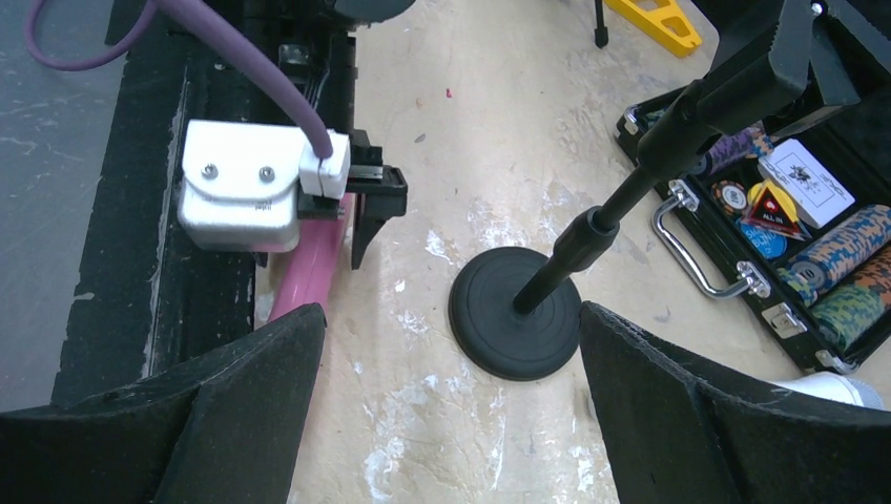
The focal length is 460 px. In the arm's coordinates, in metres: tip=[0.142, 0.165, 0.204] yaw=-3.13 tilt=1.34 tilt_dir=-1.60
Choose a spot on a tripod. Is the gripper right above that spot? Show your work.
Tripod: at (515, 299)
Where the gripper would land: (396, 434)
Error right in the picture ~ 0.082 m
Error up in the picture ~ 0.096 m
Picture right, in the arm's axes = (cos(yaw), sin(yaw)) = (cos(-3.13), sin(-3.13)) = (-1.000, -0.012)
Picture up, in the arm's axes = (-sin(yaw), cos(yaw)) = (0.012, -1.000)
Move = error right * picture right + error up * picture up = 0.082 * (-1.000, -0.012) + 0.096 * (0.012, -1.000) = (-0.081, -0.097) m
New position = tip + move = (0.142, 0.165) + (-0.081, -0.097) = (0.061, 0.068) m
Length of the move = sqrt((-0.081)**2 + (-0.097)**2) = 0.126 m
Lined up (within 0.02 m)? 0.126 >= 0.02, so no
